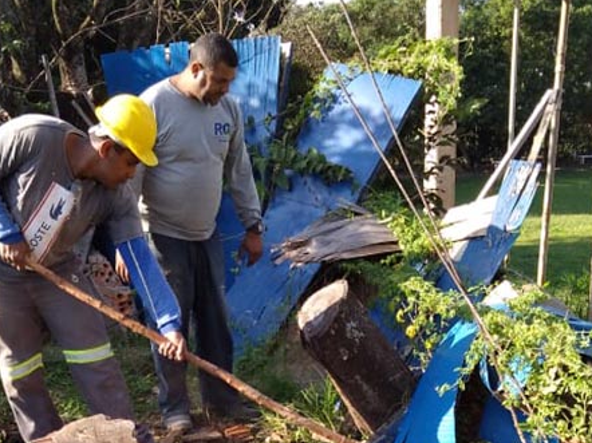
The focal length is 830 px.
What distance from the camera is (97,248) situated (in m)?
4.10

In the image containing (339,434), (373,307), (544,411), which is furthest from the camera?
(373,307)

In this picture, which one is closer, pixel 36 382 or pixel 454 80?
pixel 36 382

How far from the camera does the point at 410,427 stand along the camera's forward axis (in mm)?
3712

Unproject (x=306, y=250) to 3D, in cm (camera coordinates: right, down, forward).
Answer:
(5, 17, 483)

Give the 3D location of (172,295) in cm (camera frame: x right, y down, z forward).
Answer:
(-54, 32, 362)

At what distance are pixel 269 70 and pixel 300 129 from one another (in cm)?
47

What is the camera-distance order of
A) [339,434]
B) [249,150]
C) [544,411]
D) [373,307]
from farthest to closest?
[249,150]
[373,307]
[339,434]
[544,411]

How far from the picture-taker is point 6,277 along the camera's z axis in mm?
3554

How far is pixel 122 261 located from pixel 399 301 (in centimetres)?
143

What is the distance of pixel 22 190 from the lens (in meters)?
3.45

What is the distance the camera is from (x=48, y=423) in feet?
12.2

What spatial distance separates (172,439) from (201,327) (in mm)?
664

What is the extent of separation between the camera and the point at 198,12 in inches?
249

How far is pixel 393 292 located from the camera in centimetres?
433

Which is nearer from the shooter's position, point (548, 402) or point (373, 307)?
point (548, 402)

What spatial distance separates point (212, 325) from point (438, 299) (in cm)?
135

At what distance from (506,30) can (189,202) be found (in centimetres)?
1697

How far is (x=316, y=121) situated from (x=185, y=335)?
1937 millimetres

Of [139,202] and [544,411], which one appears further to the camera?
[139,202]

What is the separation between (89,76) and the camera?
725cm

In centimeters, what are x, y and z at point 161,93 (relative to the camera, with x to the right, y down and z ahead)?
(-67, -64, 410)

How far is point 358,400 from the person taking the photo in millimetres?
3864
